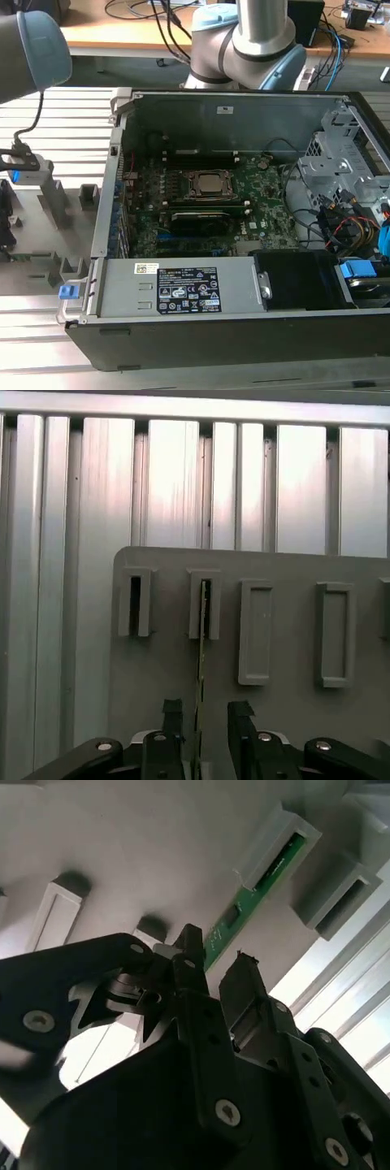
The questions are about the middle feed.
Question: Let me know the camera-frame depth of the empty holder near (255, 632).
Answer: 18.0 cm.

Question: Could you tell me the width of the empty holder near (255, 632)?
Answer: 1.8 cm.

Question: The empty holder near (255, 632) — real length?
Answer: 5.8 cm.

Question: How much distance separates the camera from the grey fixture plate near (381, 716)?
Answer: 18.9 cm.

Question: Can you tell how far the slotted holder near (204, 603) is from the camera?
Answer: 16.6 cm.

